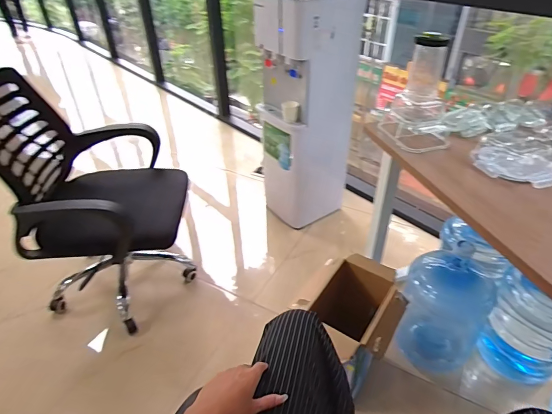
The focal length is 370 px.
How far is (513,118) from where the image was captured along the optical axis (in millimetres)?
989

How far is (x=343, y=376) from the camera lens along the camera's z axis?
689mm

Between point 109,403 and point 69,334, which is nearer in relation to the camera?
point 109,403

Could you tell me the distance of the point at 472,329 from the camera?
3.698 feet

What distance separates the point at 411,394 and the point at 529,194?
0.784m

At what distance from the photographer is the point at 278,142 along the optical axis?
5.296 ft

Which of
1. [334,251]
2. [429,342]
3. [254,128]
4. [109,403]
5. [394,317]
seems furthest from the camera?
[254,128]

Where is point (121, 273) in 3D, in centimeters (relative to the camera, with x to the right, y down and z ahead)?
(-58.3, 25.1, 142.4)

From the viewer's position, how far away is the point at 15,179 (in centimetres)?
107.5

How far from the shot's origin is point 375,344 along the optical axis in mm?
933

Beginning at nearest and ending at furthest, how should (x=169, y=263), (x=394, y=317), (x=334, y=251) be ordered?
(x=394, y=317) < (x=169, y=263) < (x=334, y=251)

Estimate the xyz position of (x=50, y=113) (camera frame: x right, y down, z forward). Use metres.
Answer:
(-0.757, -0.314, 1.278)

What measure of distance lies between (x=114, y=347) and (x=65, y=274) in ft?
1.176

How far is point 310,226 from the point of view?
5.758 ft

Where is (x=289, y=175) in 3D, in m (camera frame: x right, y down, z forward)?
(0.064, -0.144, 1.660)

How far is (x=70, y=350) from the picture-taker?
127.0 cm

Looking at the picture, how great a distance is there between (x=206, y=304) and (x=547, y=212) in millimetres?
1160

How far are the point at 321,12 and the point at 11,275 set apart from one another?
144.0 cm

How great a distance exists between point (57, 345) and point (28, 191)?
547 mm

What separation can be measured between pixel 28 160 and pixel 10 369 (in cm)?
66.0

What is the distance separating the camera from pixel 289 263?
156.7cm

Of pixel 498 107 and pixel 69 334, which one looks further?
pixel 69 334

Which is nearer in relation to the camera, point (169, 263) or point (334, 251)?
point (169, 263)
